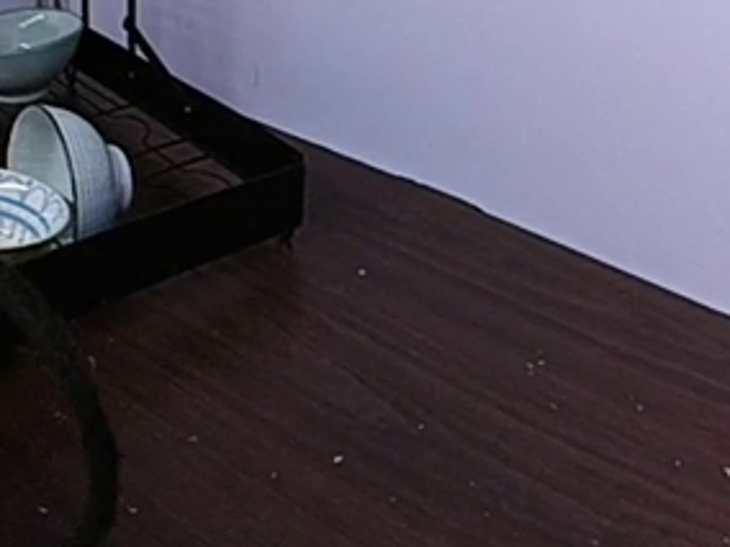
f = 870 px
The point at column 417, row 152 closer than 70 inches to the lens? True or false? true
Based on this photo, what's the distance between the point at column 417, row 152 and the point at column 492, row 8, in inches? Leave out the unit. 6
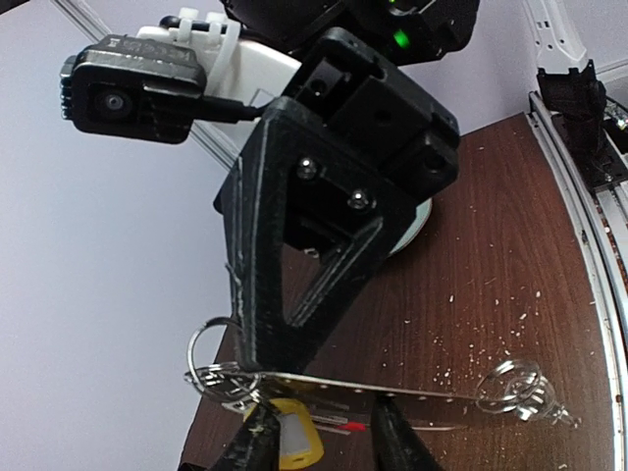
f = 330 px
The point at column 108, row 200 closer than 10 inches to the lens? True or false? false
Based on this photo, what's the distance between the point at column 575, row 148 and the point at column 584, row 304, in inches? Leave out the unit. 10
